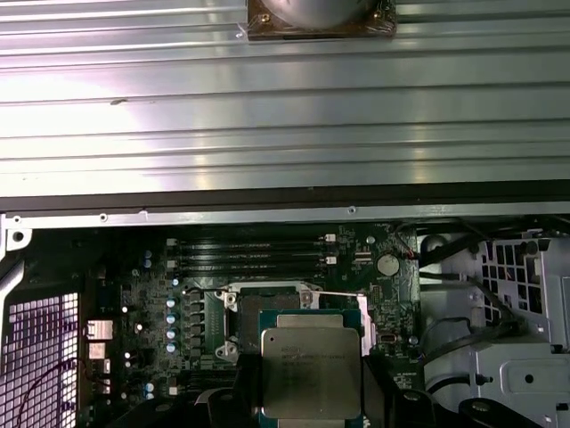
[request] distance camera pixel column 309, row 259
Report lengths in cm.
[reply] It's about 33.4 cm away.
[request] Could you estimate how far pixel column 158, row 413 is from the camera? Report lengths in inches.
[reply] Depth: 3.8 in.
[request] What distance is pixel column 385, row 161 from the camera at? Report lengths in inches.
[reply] 14.6 in from the camera.
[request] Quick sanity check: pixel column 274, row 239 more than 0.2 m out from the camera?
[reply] yes
